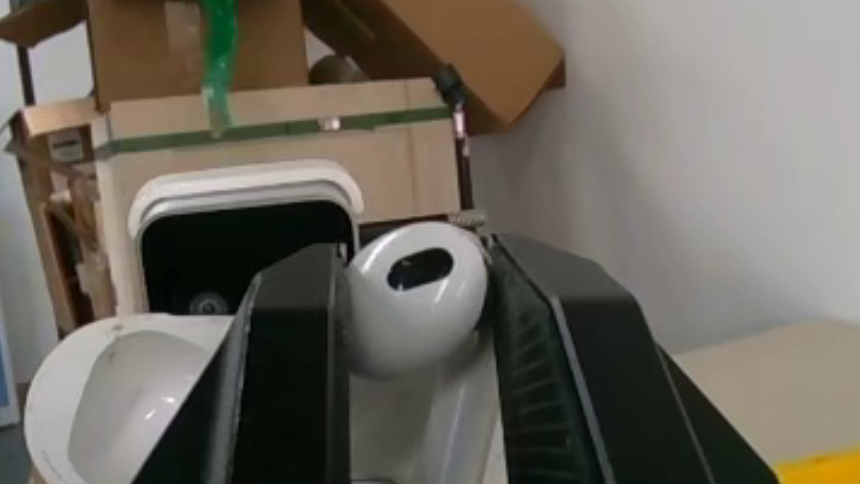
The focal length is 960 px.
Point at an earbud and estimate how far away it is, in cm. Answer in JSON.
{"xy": [415, 299], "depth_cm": 9.3}
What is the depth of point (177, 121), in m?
1.012
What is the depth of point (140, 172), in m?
1.010
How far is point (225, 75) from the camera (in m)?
0.983
